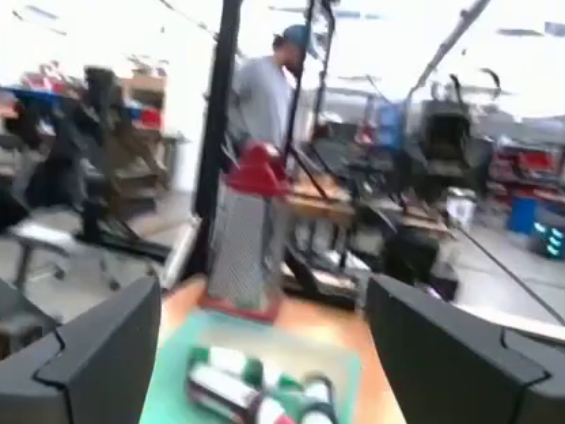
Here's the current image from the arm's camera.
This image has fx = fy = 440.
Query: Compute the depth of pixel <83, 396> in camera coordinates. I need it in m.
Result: 0.06 metres
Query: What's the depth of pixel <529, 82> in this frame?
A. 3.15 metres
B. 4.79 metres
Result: B.
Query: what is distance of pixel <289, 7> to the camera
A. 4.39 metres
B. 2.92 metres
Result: A.
